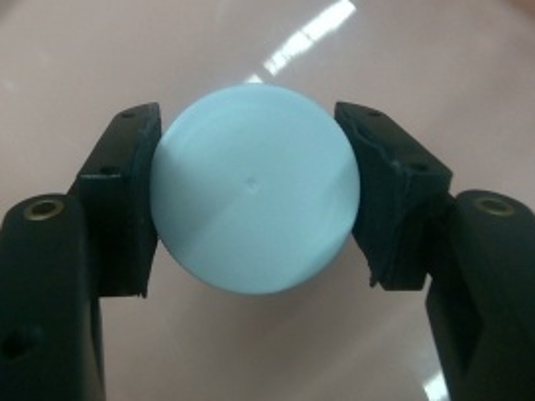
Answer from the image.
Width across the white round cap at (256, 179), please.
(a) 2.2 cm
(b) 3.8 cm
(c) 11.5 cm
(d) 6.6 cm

b

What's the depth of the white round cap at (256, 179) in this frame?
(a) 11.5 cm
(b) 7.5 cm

b

